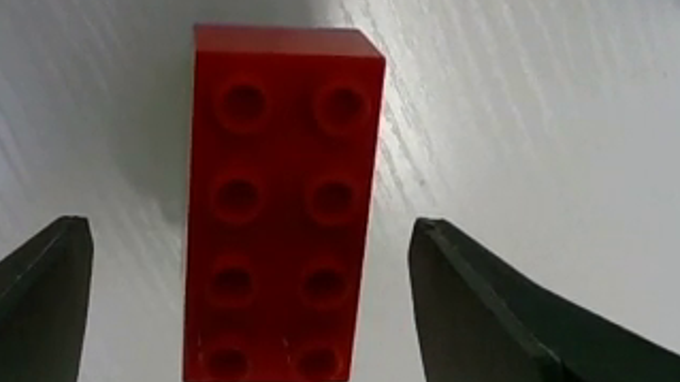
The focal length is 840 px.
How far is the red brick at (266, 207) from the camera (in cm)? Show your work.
Physical size ≈ 3.0 cm
Endpoints: (190, 204), (367, 211)
Apparent size = √((367 - 190)² + (211 - 204)²) = 177 px
Depth = focal length · physical size / apparent size = 840 · 3.0 / 177 = 14.2 cm
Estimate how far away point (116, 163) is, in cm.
19.8
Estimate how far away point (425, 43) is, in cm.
19.6
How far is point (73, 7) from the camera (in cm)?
18.5
